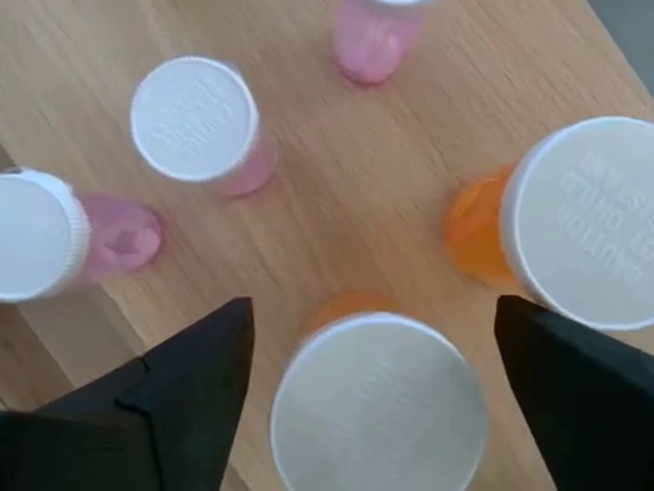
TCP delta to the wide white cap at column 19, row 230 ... Left 3.0 inches, up 0.9 inches, back 0.3 inches
